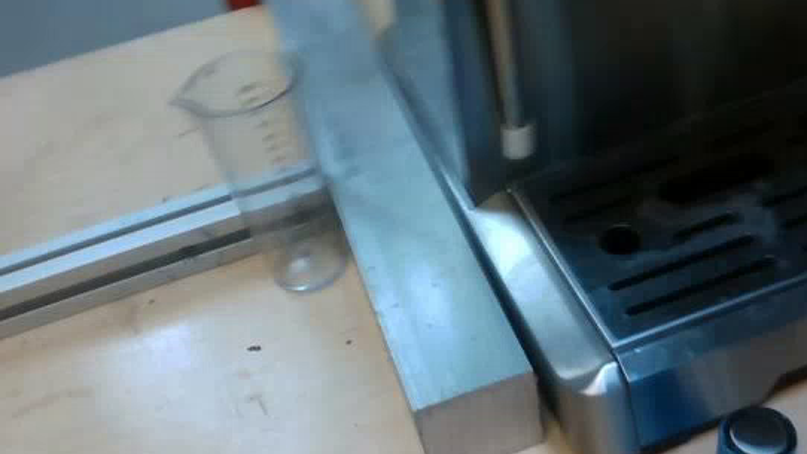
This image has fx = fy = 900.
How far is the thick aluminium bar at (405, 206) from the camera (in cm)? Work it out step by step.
Actual size ≈ 5.1 cm
Edges: (344, 229), (444, 192)
Apparent size = √((444 − 344)² + (229 − 192)²) = 107 px
Distance = focal length × actual size / apparent size = 900 × 5.1 / 107 = 42.9 cm
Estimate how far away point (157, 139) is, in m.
0.59
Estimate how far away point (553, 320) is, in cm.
37.1
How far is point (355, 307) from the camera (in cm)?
46.8
